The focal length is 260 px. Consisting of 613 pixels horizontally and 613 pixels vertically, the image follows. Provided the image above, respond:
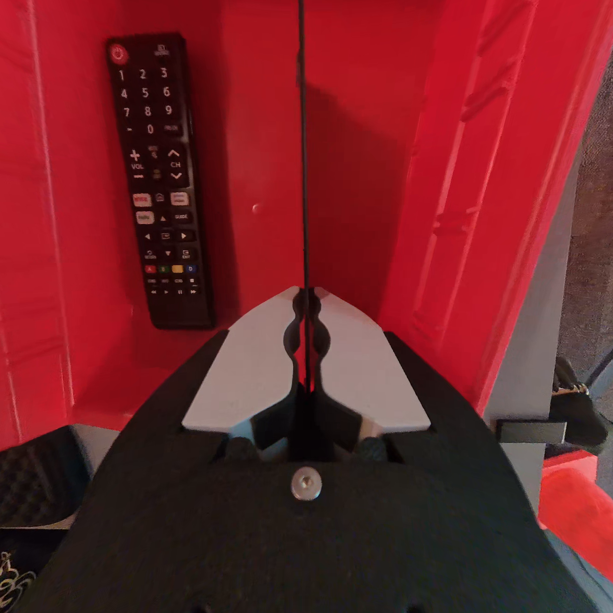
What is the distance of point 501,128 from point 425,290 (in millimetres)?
68

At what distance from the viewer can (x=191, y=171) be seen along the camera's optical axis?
15.0cm

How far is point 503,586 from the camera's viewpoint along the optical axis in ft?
0.13

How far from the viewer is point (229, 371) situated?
3.09 inches

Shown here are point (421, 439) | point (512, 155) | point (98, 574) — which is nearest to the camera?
point (98, 574)

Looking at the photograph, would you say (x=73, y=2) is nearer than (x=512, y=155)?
No

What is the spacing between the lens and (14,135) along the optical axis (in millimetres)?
115

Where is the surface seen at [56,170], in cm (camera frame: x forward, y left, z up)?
(13.3, 12.9, 7.0)

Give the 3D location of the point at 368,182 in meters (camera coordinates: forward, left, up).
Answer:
(0.165, -0.040, 0.079)

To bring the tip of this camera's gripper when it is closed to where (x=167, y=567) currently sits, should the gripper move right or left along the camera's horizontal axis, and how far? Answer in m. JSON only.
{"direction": "left", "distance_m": 0.021}

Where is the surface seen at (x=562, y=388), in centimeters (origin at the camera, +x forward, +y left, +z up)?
(20.8, -20.7, -6.6)

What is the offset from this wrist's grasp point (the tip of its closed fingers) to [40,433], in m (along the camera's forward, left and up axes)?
(0.003, 0.153, -0.081)

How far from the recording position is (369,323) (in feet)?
0.33

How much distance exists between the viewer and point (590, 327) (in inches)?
34.56

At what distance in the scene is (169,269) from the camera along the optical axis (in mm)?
163

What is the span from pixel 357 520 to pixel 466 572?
0.02m

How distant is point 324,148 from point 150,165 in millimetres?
104

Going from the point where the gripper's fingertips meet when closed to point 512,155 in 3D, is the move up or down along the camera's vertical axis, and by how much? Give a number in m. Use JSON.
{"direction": "up", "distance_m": 0.041}

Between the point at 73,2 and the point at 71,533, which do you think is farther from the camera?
the point at 73,2

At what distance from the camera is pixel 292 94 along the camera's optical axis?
0.16m

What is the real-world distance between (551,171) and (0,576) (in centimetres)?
57.8

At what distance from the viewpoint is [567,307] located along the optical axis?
871mm

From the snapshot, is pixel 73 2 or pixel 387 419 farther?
pixel 73 2

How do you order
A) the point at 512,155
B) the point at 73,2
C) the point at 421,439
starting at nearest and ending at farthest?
1. the point at 421,439
2. the point at 512,155
3. the point at 73,2

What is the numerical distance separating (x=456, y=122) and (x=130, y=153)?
173mm

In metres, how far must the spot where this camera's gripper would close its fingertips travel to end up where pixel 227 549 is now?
0.11
